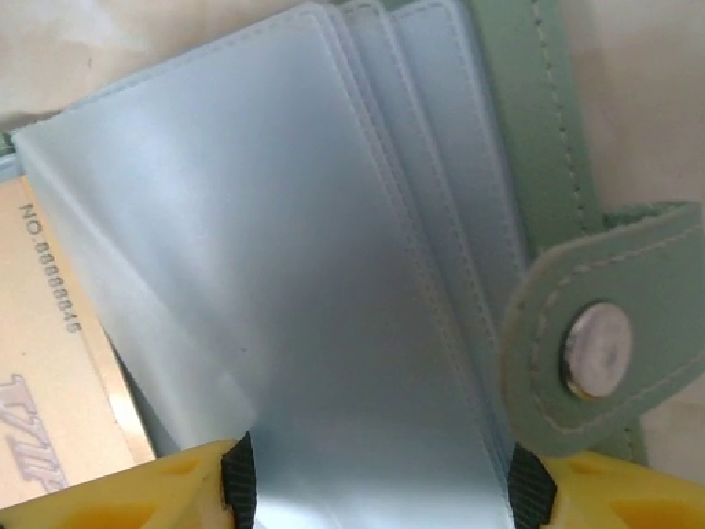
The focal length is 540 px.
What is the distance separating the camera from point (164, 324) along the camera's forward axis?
0.097 metres

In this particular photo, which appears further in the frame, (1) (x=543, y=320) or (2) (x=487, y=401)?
(2) (x=487, y=401)

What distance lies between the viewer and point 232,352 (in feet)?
0.308

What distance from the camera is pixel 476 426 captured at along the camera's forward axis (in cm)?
8.8

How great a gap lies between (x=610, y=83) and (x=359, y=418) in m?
0.066

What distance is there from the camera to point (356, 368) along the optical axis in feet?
0.291

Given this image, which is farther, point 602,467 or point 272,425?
point 272,425

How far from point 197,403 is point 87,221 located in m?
0.037

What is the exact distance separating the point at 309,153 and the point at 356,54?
0.050 feet

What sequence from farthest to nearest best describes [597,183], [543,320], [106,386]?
[106,386] → [597,183] → [543,320]

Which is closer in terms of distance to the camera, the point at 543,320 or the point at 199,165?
the point at 543,320

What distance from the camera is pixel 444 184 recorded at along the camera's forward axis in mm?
79

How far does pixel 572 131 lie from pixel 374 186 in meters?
0.031

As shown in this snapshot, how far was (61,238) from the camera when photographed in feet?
0.325

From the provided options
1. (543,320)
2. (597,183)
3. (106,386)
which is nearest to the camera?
(543,320)

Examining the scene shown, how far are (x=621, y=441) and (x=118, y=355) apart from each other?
0.092 m

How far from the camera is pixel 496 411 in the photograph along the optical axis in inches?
3.43

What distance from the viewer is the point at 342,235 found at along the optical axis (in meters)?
0.082

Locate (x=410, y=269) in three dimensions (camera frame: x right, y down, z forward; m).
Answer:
(0.009, 0.001, 0.082)

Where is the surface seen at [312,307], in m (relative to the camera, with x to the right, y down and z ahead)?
(-0.006, 0.007, 0.087)

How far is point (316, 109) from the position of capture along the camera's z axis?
78 mm

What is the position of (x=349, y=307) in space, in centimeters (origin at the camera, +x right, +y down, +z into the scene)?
(0.0, 0.7, 8.5)

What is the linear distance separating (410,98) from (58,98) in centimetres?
7.2
